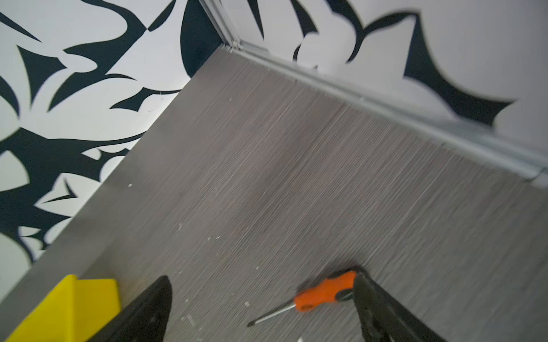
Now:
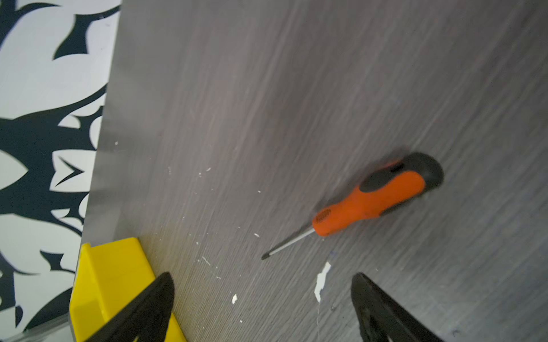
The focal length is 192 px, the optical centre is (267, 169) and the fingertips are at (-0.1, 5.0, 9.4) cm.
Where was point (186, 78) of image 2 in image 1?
[220, 164]
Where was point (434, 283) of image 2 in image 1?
out of view
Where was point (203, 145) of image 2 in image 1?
[219, 217]
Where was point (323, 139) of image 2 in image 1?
[311, 243]
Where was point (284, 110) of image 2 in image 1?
[288, 215]
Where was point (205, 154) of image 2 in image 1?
[218, 225]
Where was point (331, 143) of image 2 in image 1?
[315, 247]
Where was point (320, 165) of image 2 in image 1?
[306, 260]
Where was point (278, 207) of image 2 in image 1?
[270, 284]
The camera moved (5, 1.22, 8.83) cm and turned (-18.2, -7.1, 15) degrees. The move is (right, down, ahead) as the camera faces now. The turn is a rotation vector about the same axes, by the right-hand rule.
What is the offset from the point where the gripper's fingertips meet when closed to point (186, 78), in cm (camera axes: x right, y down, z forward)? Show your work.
Match in image 1: (220, 164)
Lens distortion: small
Corrected for the turn = (220, 164) rotated by (18.2, 7.1, -15) degrees = (235, 112)
Parallax in x = 235 − 186 = 49 px
Pixels from centre = 235 − 267 = -32 px
Depth = (focal length × move right − pixels from centre × move ahead) ÷ parallax = (192 × 5 − (-32) × 8.83) ÷ 49 = (960 − (-282.56)) ÷ 49 = 1242.56 ÷ 49 = 25.4 cm
Right of the camera ≈ -10.7 cm
Down from the camera ≈ -11.3 cm
Offset = (right, down, depth) − fingertips = (-10.7, -11.3, 25.4) − (-0.1, 5.0, 9.4) = (-10.6, -16.3, 16.0) cm
Between the fingers? no
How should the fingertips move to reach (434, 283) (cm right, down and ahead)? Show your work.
Match in image 1: out of view, so can't triangulate
Estimated depth ≈ 11.9 cm
Right of the camera ≈ 10.4 cm
Down from the camera ≈ 6.6 cm
Offset = (right, down, depth) − fingertips = (10.4, 6.6, 11.9) − (-0.1, 5.0, 9.4) = (10.5, 1.6, 2.5) cm
Between the fingers? no
